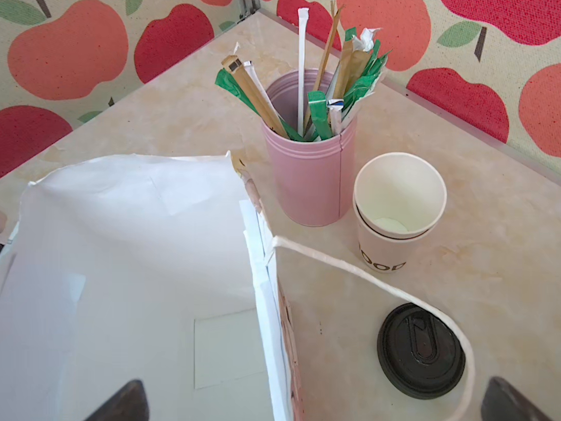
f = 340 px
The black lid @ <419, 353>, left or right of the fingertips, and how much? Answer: right by 111 millimetres
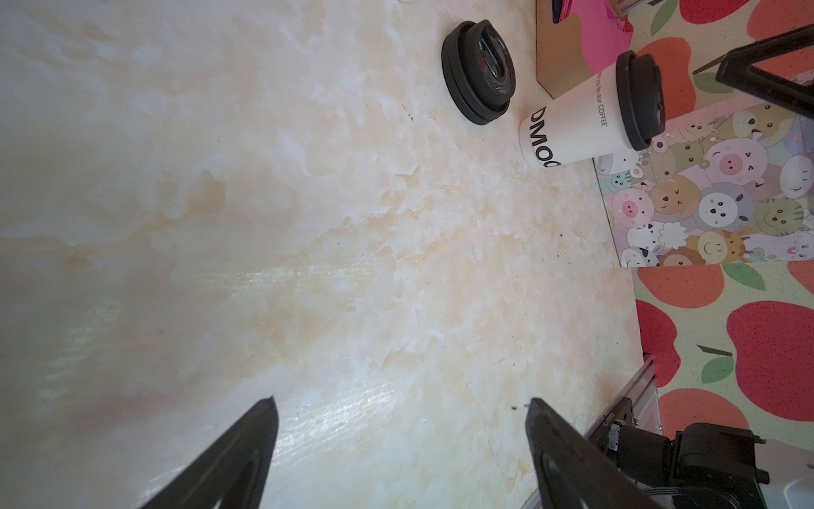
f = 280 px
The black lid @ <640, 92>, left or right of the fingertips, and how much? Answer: right by 219 millimetres
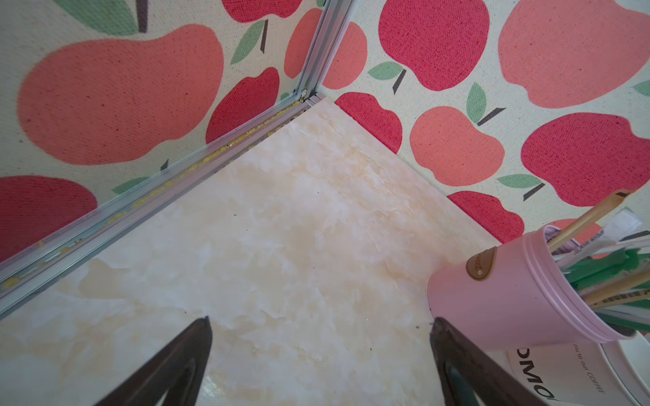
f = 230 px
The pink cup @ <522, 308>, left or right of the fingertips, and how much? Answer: right by 212 millimetres
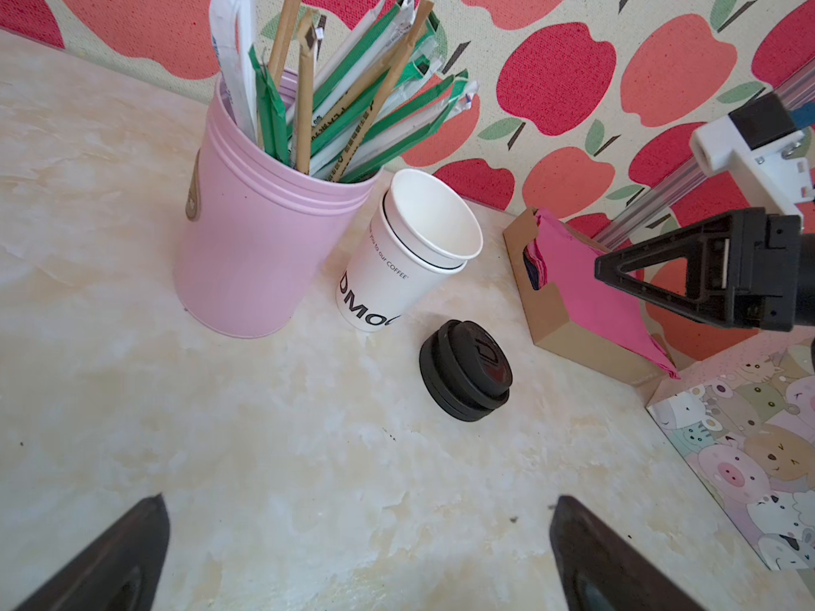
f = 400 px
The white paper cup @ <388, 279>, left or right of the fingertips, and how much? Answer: right by 29 millimetres
